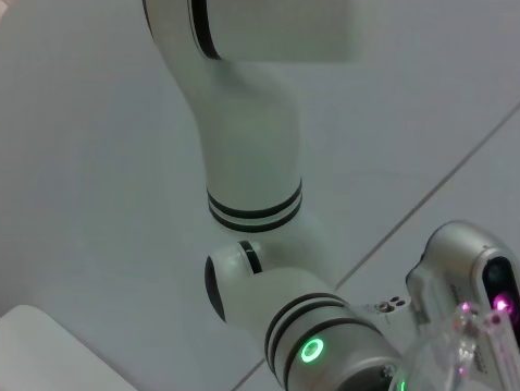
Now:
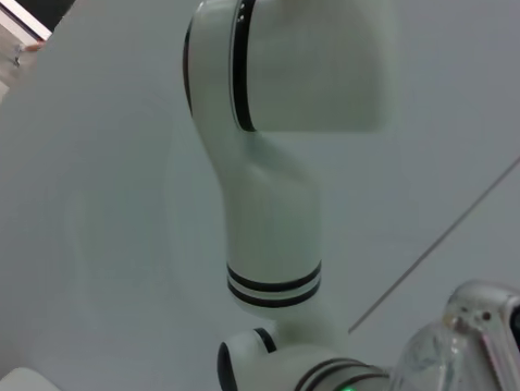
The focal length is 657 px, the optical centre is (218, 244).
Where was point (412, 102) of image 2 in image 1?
[422, 30]
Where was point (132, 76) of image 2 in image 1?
[125, 4]
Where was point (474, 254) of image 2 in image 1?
[483, 192]
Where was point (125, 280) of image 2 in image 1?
[123, 219]
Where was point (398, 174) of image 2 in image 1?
[406, 108]
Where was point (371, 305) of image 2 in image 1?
[374, 245]
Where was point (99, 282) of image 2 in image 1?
[97, 221]
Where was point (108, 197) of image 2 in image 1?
[104, 134]
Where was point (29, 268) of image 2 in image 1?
[27, 206]
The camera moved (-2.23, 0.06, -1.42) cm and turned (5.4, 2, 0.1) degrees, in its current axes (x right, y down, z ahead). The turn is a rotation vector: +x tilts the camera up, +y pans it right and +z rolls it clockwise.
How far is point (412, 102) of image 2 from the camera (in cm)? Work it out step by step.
Match in image 1: (422, 30)
Lens distortion: small
Corrected for the turn = (422, 30) rotated by (-5.4, -2, -0.1) degrees = (392, 98)
Disparity in x = 392 - 412 = -20 px
Pixels from centre = 392 - 218 = 174 px
Depth = (focal length * move right - pixels from centre * move ahead) / disparity = (657 * (-2.23) - 174 * (-1.42)) / (-20) = (-1465.11 - (-247.08)) / (-20) = -1218.03 / (-20) = 60.9 cm
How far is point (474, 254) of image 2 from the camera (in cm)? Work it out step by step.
Match in image 1: (483, 192)
Lens distortion: small
Corrected for the turn = (483, 192) rotated by (-5.4, -2, -0.1) degrees = (456, 254)
Disparity in x = 456 - 474 = -18 px
Pixels from centre = 456 - 218 = 238 px
Depth = (focal length * move right - pixels from centre * move ahead) / disparity = (657 * (-2.23) - 238 * (-1.42)) / (-18) = (-1465.11 - (-337.96)) / (-18) = -1127.15 / (-18) = 62.6 cm
